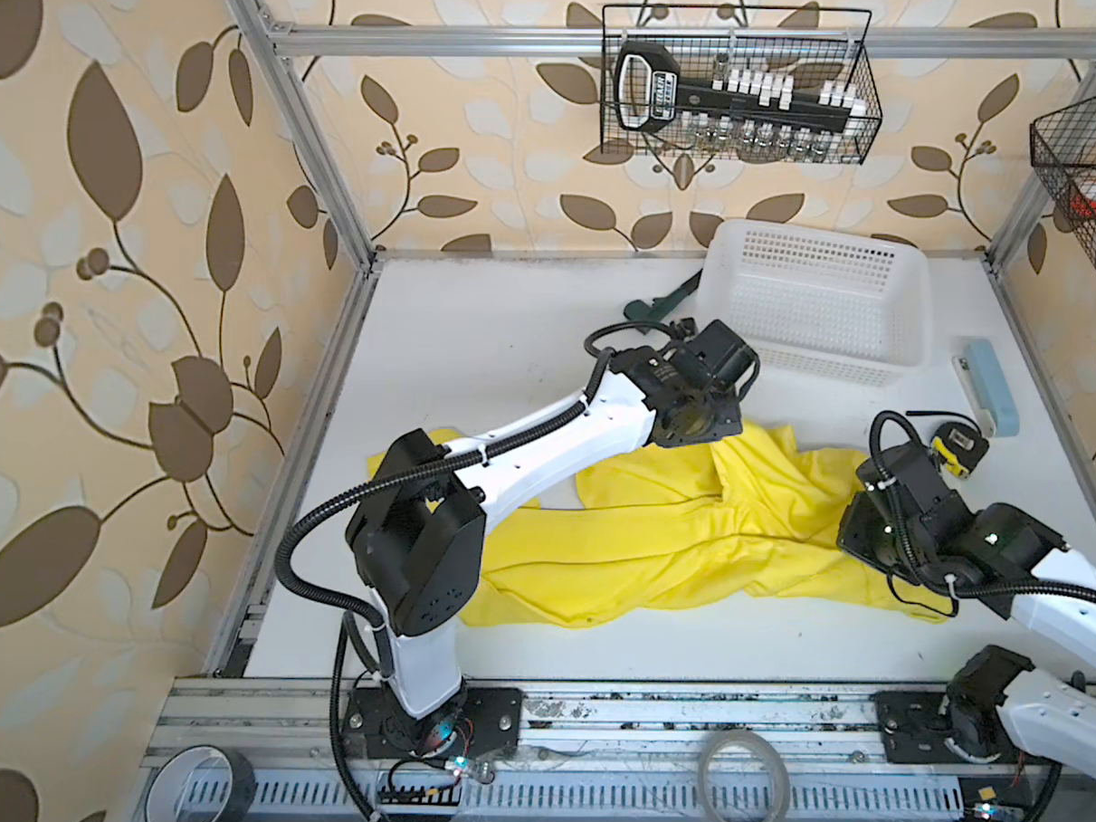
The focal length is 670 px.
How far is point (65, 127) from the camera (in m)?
0.635
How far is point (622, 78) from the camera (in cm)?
85.4
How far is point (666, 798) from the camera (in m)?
0.712
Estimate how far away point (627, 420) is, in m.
0.562
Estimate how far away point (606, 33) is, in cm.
91.3
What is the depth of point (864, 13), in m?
0.886
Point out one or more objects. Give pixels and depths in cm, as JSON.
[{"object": "black tool in basket", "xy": [651, 88], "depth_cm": 86.2}, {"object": "aluminium base rail", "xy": [288, 746], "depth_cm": 75.0}, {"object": "red item in basket", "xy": [1090, 201], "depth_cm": 82.6}, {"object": "black tape roll", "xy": [200, 792], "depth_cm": 71.9}, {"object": "clear tape roll", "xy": [778, 770], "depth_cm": 69.4}]
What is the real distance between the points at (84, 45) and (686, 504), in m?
0.834
